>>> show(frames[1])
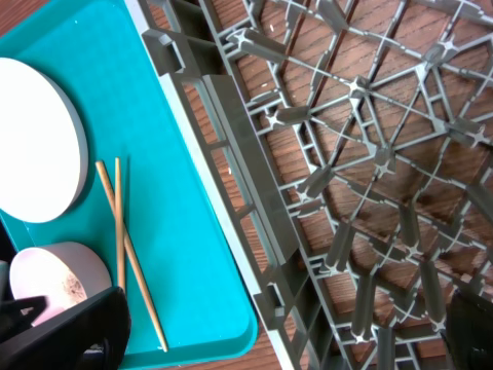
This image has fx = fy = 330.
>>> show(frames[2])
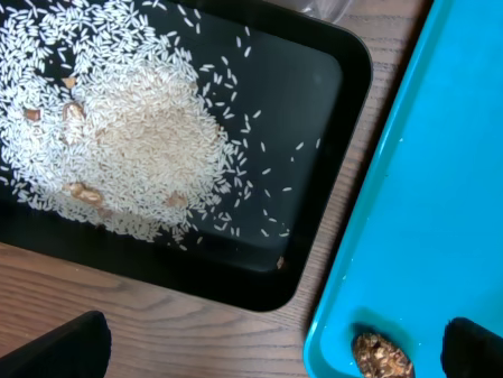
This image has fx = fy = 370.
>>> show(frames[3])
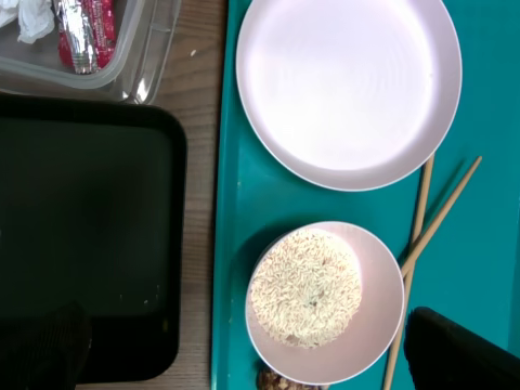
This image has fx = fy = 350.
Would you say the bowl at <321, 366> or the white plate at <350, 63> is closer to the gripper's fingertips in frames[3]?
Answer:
The bowl
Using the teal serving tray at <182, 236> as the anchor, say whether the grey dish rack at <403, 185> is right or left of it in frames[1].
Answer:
Right
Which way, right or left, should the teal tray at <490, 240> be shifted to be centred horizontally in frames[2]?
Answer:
Left
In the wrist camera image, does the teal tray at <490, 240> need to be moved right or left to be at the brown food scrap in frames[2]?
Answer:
Left
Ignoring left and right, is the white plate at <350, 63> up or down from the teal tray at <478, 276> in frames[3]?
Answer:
Up
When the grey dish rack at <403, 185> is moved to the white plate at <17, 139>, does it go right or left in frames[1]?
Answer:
Left
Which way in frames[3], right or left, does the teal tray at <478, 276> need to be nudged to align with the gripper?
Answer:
Left
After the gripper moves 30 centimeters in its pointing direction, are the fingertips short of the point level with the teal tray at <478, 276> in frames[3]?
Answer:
No
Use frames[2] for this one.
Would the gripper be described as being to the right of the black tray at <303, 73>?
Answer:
No
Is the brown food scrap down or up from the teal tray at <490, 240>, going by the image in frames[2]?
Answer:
Down
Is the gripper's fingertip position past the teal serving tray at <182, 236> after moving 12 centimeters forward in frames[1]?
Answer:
No
